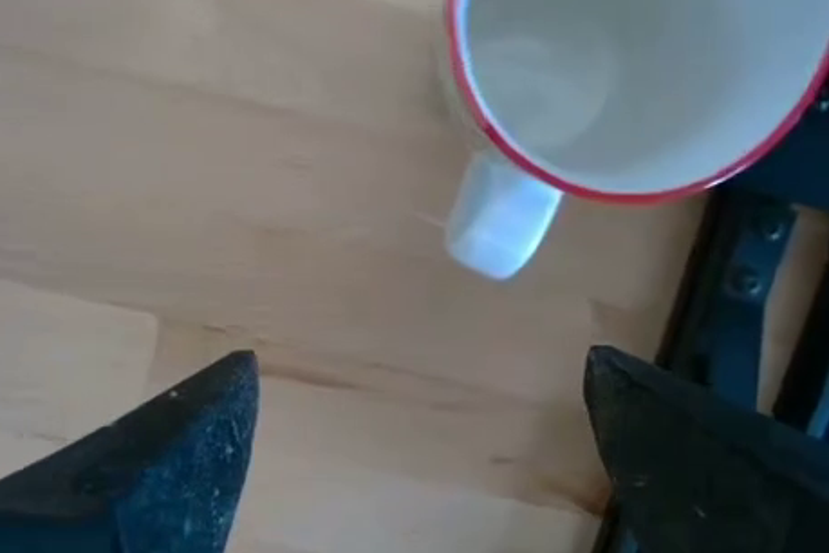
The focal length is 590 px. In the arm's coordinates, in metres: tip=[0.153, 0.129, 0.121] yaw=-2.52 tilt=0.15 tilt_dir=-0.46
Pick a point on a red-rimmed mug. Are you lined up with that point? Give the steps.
Red-rimmed mug: pixel (589, 87)
Where the gripper would land: (418, 245)
Gap right in the image ≈ 0.063 m
Gap up in the image ≈ 0.063 m
Image right, in the arm's axes = (cos(yaw), sin(yaw)) = (cos(-2.52), sin(-2.52)) = (-0.813, -0.582)
Image up, in the arm's axes = (-sin(yaw), cos(yaw)) = (0.582, -0.813)
Move = gap right × image right + gap up × image up = 0.063 × (-0.813, -0.582) + 0.063 × (0.582, -0.813) = (-0.015, -0.088) m
Target = tip + move = (0.153, 0.129) + (-0.015, -0.088) = (0.138, 0.041) m
Length of the move = √((-0.015)² + (-0.088)²) = 0.089 m
Lined up (within 0.02 m)? 0.089 ≥ 0.02, so no
